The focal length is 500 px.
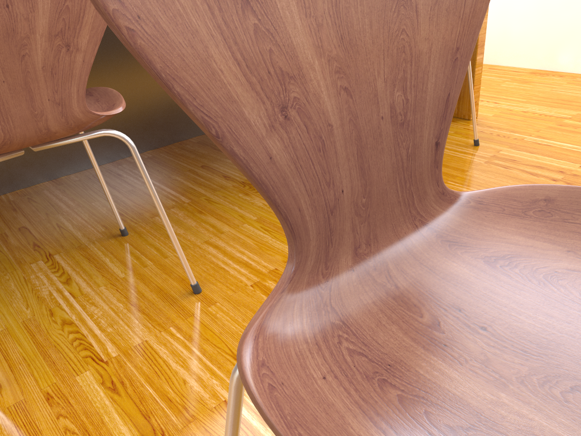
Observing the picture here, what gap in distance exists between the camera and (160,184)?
1592 millimetres

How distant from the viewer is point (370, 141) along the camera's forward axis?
15.6 inches

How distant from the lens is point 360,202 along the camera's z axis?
15.7 inches

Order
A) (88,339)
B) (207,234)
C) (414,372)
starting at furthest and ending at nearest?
(207,234)
(88,339)
(414,372)

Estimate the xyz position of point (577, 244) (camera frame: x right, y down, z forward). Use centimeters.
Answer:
(24, 2, 43)

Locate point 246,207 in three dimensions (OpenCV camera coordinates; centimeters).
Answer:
(-12, -3, 140)

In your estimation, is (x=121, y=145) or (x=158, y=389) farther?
(x=121, y=145)

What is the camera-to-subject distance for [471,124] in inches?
74.7

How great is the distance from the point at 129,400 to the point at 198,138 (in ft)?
4.38

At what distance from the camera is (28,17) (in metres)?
0.71

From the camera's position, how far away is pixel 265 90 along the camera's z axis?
0.32m

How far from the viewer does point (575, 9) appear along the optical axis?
2.38 metres

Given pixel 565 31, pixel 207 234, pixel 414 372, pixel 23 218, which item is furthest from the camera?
pixel 565 31

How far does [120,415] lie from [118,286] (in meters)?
0.37

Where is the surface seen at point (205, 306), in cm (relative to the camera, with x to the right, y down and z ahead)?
(-17, 18, 101)

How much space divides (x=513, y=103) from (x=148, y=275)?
170cm

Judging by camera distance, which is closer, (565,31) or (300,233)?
(300,233)

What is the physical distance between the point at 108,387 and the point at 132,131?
1.19 metres

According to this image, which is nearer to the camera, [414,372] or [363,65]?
[414,372]

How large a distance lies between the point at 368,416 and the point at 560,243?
258 millimetres

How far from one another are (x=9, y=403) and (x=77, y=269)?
1.31ft

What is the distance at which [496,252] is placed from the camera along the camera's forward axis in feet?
1.43

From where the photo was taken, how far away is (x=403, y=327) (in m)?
0.36
